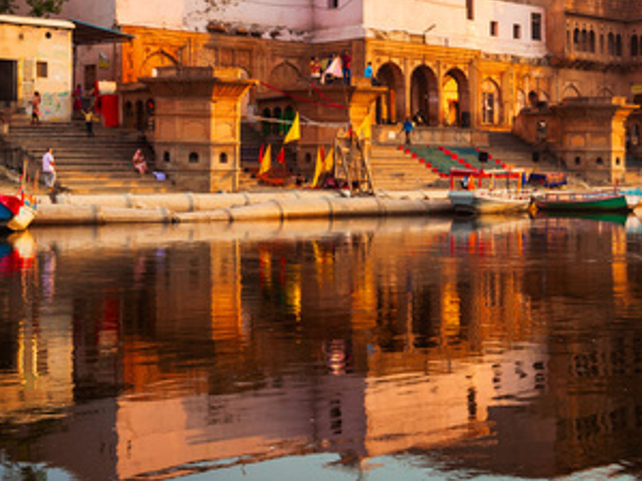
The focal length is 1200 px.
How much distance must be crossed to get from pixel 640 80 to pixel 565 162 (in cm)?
1703

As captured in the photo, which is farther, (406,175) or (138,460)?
(406,175)

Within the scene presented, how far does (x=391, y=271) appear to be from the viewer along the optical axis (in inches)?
921

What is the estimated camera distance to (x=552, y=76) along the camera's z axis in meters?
70.7

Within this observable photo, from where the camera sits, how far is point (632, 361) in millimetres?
12737

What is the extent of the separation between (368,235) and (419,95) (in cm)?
3256

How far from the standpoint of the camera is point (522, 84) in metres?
68.8

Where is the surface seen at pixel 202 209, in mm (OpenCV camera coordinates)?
(-3809, -1018, 38801)

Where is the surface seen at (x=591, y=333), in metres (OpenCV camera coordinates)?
(3.34, 1.14, 14.86)

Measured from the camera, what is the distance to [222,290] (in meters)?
19.6

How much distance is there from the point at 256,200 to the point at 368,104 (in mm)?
11255

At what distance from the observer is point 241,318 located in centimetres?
1634

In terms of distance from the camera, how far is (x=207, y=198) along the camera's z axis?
39.8 m

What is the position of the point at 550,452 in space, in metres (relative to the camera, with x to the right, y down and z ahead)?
(1.69, 1.55, 8.92)

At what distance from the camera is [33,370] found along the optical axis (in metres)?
12.4

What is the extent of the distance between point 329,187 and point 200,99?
6412 mm

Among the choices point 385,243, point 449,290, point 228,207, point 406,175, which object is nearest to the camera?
point 449,290

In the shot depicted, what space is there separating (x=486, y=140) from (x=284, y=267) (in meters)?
37.8

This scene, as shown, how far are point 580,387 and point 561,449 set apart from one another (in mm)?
2424

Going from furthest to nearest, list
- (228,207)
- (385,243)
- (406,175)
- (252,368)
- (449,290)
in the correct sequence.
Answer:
(406,175), (228,207), (385,243), (449,290), (252,368)

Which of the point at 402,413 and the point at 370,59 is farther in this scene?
the point at 370,59

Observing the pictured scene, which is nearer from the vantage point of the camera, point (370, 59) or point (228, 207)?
point (228, 207)

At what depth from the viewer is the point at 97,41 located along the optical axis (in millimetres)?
52054
